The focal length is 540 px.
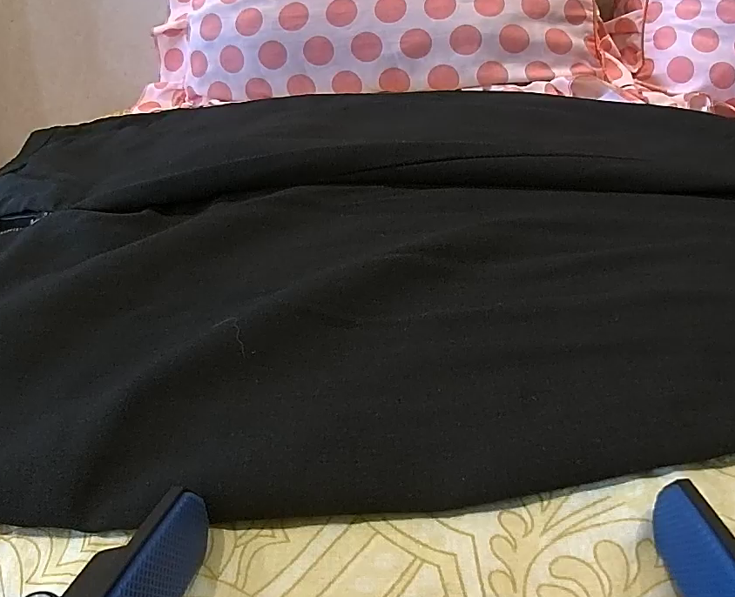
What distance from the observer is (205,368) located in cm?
14.6

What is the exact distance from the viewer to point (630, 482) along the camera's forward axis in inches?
4.33

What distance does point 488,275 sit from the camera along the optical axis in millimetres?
188

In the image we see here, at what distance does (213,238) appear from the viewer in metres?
0.215

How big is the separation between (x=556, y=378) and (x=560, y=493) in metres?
0.036

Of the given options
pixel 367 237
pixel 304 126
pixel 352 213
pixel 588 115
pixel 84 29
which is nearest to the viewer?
pixel 367 237

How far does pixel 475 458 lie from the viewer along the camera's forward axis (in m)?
0.119

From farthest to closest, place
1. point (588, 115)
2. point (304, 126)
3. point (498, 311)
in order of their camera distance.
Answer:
point (304, 126) → point (588, 115) → point (498, 311)

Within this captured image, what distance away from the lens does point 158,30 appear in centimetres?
50.4

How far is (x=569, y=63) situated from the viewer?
0.433m

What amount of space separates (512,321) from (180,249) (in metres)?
0.132

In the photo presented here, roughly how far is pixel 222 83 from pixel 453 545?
49.0 cm

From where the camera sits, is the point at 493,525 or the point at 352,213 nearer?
the point at 493,525

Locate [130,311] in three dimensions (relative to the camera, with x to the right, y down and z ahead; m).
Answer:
(-0.086, 0.004, 0.182)

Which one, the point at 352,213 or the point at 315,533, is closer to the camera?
the point at 315,533

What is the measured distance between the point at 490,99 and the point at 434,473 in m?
0.274

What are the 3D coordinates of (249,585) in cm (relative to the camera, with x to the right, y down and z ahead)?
(-2.6, 5.9, 9.9)

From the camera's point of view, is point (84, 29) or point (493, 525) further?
point (84, 29)

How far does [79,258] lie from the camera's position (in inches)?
8.70

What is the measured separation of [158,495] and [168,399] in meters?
0.030

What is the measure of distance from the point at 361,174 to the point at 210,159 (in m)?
0.083

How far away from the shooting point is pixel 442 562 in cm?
10.1

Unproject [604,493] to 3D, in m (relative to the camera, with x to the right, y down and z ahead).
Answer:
(0.054, 0.045, 0.109)
